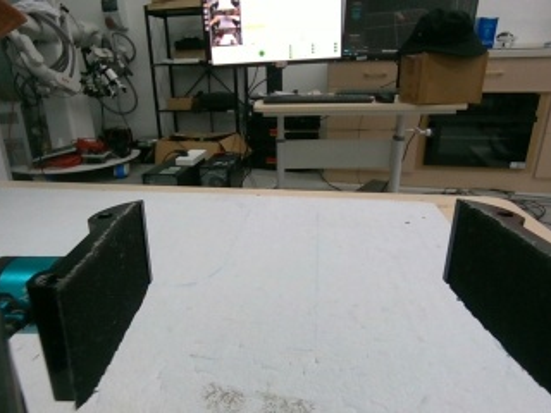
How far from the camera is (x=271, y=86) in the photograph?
1.837m

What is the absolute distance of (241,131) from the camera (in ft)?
10.325

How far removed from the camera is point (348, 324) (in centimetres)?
22.3

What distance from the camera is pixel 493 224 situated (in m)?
0.086

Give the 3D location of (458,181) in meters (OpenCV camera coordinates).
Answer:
(1.228, -0.168, 2.561)

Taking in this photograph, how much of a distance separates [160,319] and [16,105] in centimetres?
297.8

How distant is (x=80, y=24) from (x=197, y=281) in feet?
10.869

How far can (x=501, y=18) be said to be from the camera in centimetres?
246.3

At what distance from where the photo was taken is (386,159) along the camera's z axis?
1.996 meters

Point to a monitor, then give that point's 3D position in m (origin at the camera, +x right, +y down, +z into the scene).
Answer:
(278, 30), at (0.010, -0.785, 1.659)

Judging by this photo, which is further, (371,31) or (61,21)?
(61,21)

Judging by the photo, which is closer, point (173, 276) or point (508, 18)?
point (173, 276)

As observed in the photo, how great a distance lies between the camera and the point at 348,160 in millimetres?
2001

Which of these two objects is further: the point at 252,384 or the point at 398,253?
the point at 398,253

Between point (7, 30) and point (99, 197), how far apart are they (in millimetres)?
195

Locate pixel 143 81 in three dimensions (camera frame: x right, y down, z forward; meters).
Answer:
(-1.164, -1.103, 3.243)

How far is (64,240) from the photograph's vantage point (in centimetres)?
33.1

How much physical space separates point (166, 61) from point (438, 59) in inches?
93.49
